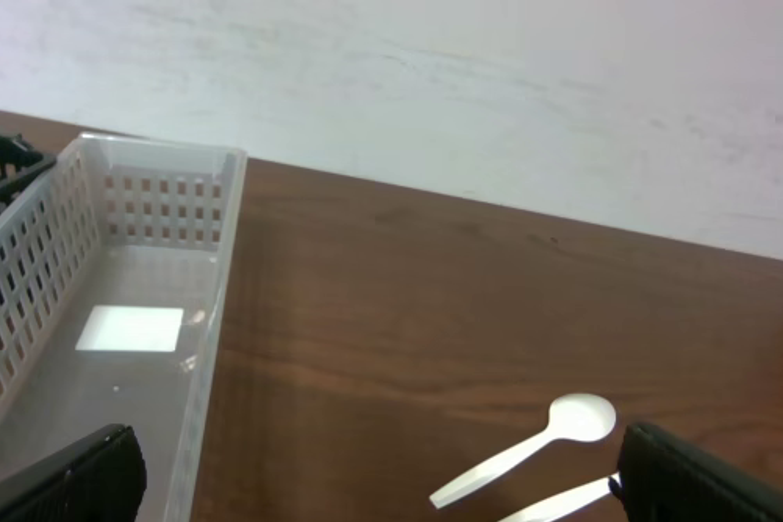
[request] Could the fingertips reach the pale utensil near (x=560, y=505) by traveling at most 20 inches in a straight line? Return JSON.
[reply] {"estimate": true}
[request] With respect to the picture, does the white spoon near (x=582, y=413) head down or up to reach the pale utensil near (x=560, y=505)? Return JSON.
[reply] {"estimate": "down"}
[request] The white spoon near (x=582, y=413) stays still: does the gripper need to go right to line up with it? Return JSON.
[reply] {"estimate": true}
